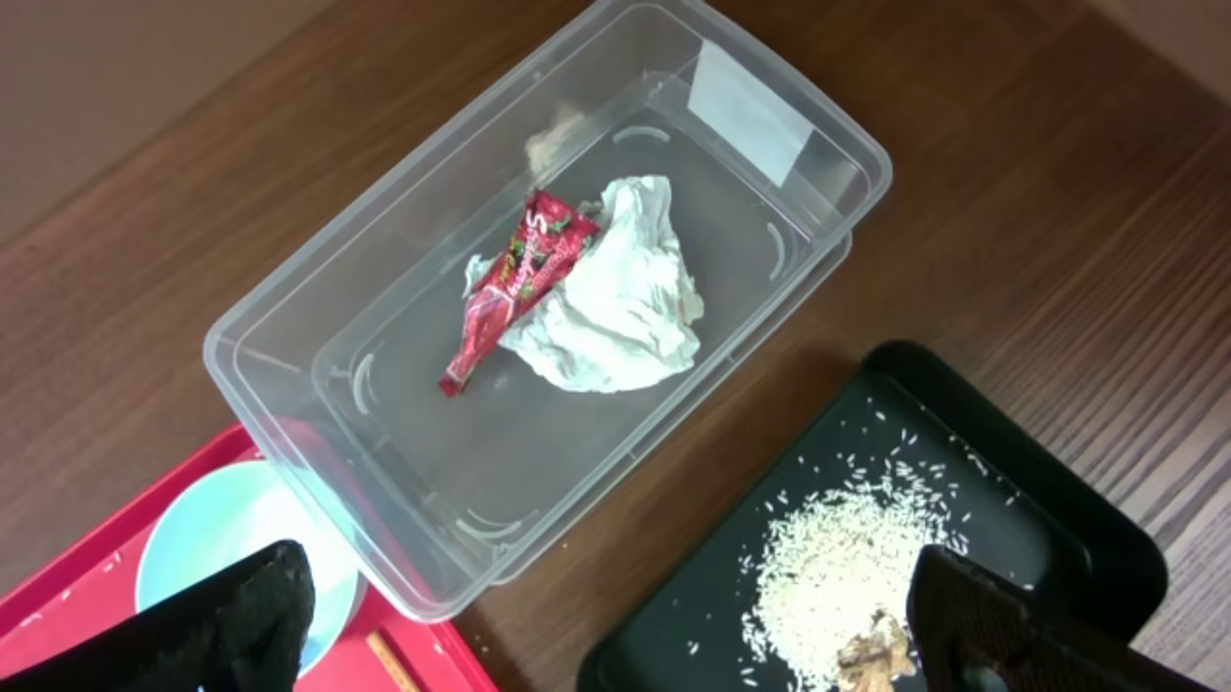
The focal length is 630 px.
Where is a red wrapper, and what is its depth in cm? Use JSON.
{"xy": [549, 243], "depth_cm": 38.0}
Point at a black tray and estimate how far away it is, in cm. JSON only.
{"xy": [1058, 541], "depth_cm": 36.1}
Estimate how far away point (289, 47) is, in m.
0.476
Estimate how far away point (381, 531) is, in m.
0.301
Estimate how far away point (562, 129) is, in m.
0.407
